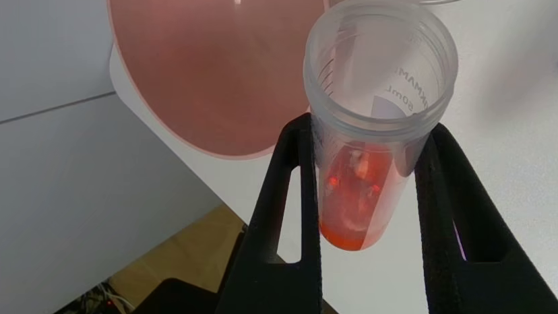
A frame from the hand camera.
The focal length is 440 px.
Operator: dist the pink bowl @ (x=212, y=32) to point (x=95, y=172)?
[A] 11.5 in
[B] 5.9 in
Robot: [A] 11.5 in
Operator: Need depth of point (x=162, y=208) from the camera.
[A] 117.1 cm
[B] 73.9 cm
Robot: [B] 73.9 cm
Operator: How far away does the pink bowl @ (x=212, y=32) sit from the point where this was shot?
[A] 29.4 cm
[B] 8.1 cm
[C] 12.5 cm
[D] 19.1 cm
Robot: [A] 29.4 cm
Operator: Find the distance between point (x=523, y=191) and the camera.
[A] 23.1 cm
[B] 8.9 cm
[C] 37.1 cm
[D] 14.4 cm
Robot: [A] 23.1 cm
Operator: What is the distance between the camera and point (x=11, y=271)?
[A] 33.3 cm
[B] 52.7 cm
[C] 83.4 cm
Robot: [B] 52.7 cm
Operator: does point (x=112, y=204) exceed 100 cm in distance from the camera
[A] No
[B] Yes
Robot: [A] No
